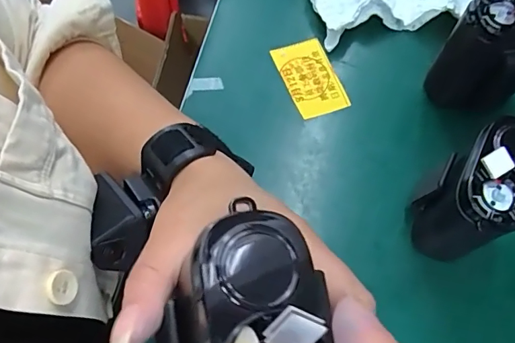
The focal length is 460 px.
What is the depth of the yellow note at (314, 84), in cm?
35.1
